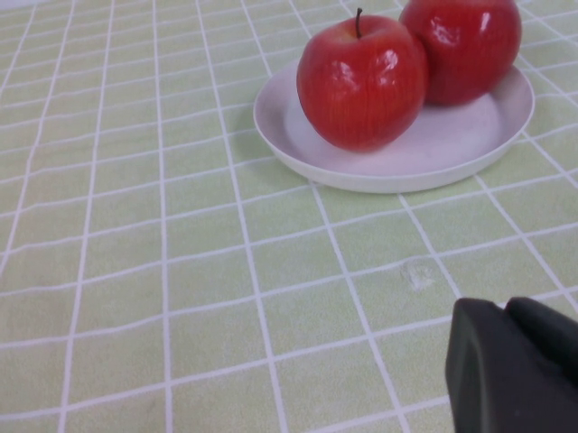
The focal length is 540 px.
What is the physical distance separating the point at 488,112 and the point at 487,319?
0.303 m

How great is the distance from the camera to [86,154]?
1.340 feet

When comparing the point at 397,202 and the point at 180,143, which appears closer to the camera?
the point at 397,202

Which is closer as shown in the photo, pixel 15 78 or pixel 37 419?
pixel 37 419

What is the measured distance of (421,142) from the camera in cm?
35.9

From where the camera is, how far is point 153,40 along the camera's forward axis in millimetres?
549

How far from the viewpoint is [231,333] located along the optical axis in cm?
26.9

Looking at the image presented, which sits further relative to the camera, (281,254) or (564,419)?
(281,254)

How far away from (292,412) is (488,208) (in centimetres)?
16.0

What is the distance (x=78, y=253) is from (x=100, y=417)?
0.116 metres

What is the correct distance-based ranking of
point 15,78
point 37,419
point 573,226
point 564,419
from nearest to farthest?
point 564,419 < point 37,419 < point 573,226 < point 15,78

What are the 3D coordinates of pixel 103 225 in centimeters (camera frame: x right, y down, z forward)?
(-11.4, 0.1, 34.4)

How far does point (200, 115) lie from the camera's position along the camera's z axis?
0.428m

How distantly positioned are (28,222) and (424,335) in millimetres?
259

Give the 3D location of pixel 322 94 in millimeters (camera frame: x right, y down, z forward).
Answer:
(21, -75, 314)

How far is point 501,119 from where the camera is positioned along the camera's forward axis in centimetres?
36.0

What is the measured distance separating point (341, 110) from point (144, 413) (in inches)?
7.50

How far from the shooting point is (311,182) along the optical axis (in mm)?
347

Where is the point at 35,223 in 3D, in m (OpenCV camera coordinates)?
(-0.162, 0.000, 0.356)

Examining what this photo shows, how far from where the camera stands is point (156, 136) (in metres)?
0.414

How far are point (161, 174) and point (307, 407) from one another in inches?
8.06

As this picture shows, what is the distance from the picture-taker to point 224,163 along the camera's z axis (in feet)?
1.234

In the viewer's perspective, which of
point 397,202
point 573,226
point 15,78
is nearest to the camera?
point 573,226
